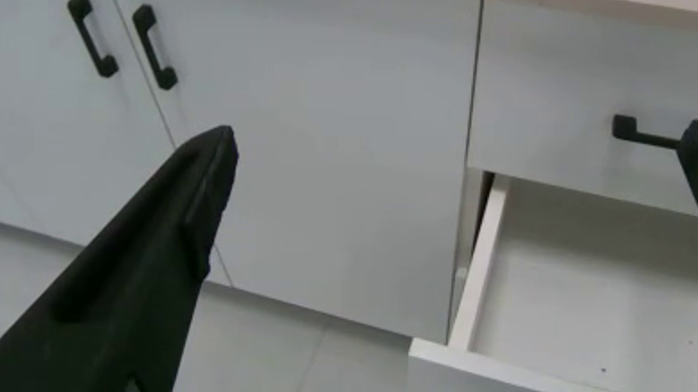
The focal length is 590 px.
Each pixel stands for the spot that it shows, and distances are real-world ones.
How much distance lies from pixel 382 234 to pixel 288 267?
0.20m

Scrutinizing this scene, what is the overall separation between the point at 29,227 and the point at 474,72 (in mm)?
897

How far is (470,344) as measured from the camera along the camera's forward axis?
57.2 cm

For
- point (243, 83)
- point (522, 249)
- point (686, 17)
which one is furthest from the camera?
point (522, 249)

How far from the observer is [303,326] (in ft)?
3.53

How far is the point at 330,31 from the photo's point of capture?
1.856 ft

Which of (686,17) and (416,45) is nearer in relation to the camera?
(686,17)

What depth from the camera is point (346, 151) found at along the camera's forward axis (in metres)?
0.68

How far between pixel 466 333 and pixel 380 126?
23.4cm

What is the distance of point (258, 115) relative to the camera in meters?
0.69

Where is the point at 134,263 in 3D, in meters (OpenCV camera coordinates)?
(-0.032, 0.010, 0.095)

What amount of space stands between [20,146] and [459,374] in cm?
74.3

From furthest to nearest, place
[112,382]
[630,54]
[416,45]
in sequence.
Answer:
[416,45] > [630,54] > [112,382]

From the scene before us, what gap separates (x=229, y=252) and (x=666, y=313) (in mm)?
623

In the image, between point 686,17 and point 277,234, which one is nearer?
point 686,17

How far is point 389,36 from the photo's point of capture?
21.45 inches

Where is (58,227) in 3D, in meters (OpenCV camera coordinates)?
(-0.489, 0.053, 1.071)

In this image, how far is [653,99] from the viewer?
49.2 centimetres

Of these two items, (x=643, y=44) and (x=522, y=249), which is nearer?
(x=643, y=44)

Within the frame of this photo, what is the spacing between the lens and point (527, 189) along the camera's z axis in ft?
2.66

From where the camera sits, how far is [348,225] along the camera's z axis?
2.555 feet

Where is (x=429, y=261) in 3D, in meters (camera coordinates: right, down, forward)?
(0.107, 0.087, 0.774)

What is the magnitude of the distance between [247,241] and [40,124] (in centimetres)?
32.0
